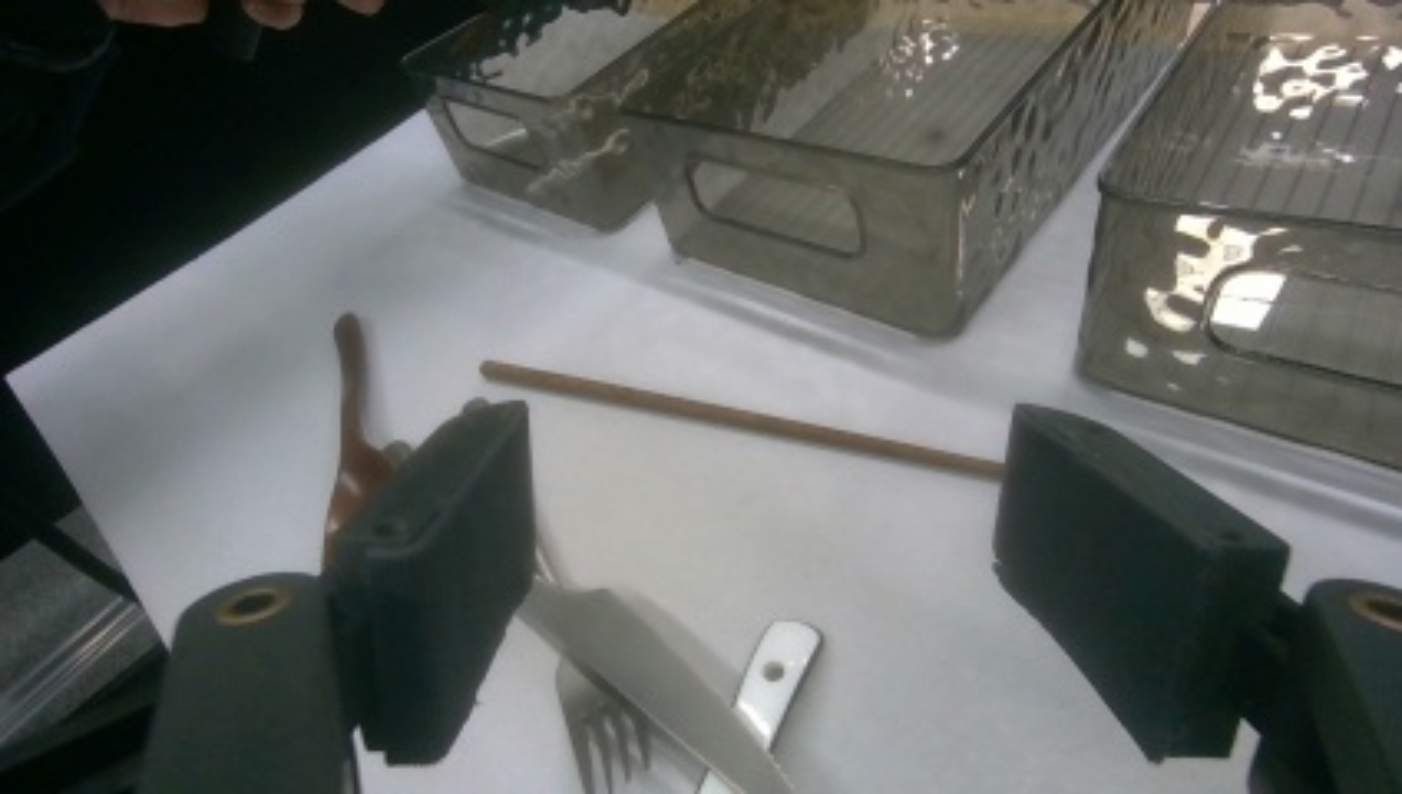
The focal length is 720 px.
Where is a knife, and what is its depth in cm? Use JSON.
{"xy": [580, 620], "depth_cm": 22.2}
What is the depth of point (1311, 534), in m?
0.197
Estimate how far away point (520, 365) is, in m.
0.329
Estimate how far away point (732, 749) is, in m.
0.183
